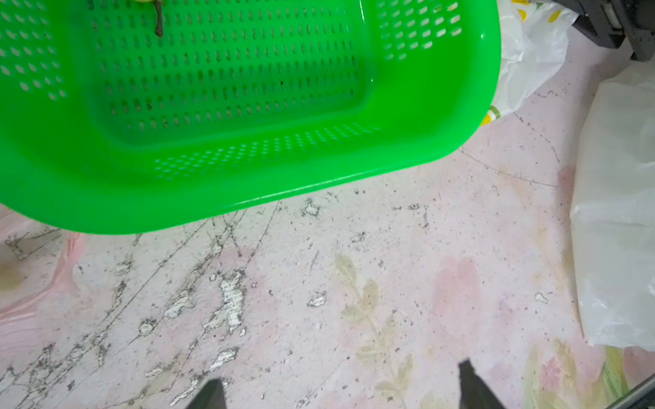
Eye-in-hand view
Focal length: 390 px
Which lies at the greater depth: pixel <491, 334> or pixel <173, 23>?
pixel <491, 334>
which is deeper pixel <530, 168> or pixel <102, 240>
pixel <530, 168>
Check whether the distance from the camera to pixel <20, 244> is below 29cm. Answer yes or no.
yes
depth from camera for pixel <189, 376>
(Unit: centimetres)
26.0
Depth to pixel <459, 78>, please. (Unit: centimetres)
23.3
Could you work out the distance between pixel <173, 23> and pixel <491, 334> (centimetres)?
34.3
